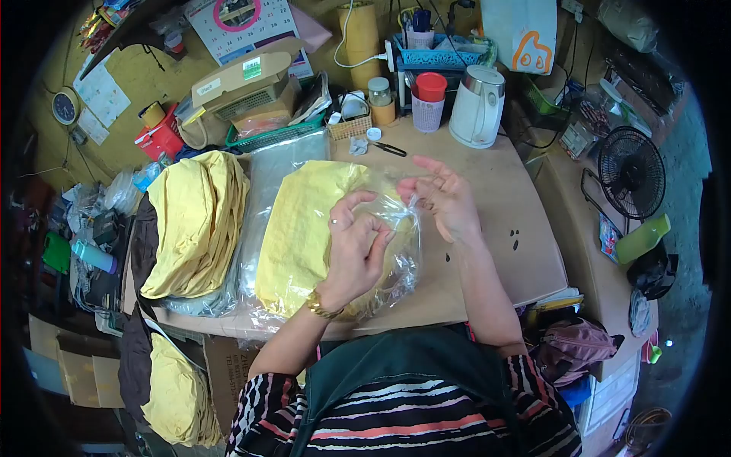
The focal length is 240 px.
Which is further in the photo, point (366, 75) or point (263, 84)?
point (366, 75)

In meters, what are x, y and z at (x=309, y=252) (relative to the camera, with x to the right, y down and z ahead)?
(-0.111, 0.044, 0.488)

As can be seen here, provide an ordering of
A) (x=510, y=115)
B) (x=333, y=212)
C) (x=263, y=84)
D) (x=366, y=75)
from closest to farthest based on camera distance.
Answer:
(x=333, y=212) → (x=263, y=84) → (x=366, y=75) → (x=510, y=115)

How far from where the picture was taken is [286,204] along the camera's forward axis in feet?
1.753

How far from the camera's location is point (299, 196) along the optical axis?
539 millimetres

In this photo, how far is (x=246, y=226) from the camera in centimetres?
53.9

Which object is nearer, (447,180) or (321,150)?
(447,180)

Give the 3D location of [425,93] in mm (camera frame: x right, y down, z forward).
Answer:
(162, -355, 506)

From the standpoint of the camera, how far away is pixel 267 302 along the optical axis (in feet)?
1.415

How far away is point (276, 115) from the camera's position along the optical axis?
594 mm

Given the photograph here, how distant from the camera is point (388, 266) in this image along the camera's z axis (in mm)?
334

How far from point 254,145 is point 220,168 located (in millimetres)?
188

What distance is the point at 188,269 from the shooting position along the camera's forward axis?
39.6 centimetres

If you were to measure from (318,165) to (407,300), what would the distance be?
377 mm

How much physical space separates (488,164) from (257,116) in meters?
0.672

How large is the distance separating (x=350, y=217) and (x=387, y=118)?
487mm

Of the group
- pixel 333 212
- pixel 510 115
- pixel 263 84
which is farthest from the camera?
pixel 510 115

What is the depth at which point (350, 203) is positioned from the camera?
0.283 meters

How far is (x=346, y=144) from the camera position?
64.6cm

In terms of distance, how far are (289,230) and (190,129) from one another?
54.6cm

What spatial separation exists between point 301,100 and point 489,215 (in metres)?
0.666

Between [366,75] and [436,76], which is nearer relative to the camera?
[436,76]

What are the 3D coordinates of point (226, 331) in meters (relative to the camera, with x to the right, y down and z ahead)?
(-0.330, 0.242, 0.465)
